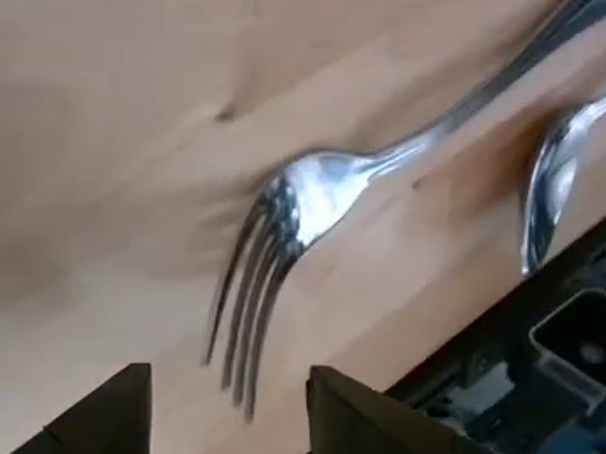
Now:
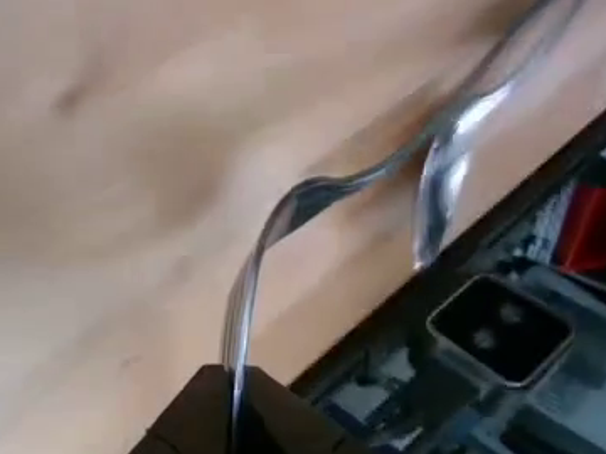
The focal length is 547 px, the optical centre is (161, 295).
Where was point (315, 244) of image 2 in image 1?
[422, 251]
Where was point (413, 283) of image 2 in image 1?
[515, 294]
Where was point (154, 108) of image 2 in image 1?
[292, 118]
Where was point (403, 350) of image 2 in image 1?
[501, 364]
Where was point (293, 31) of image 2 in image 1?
[419, 47]
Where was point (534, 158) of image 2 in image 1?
out of view
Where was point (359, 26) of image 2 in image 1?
[479, 41]
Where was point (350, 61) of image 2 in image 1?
[469, 75]
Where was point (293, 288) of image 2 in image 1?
[398, 293]
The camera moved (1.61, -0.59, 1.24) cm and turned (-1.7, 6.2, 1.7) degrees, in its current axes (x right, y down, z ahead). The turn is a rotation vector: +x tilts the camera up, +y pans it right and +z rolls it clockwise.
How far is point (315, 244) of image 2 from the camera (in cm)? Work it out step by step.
In image 1: (422, 251)
Lens distortion: small
Without the rotation = (422, 251) rotated by (1.7, -6.2, -1.7) degrees = (352, 230)
Parallax in x = 352 - 315 = 37 px
Pixels from centre = 352 - 161 = 191 px
Depth = (focal length * move right - pixels from centre * move ahead) / parallax = (547 * 1.61 - 191 * 1.24) / 37 = (880.67 - 236.84) / 37 = 643.83 / 37 = 17.4 cm
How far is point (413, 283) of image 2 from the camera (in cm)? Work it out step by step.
In image 1: (515, 294)
Lens distortion: small
Without the rotation = (515, 294) rotated by (1.7, -6.2, -1.7) degrees = (436, 269)
Parallax in x = 436 - 413 = 23 px
Pixels from centre = 436 - 161 = 275 px
Depth = (focal length * move right - pixels from centre * move ahead) / parallax = (547 * 1.61 - 275 * 1.24) / 23 = (880.67 - 341) / 23 = 539.67 / 23 = 23.5 cm
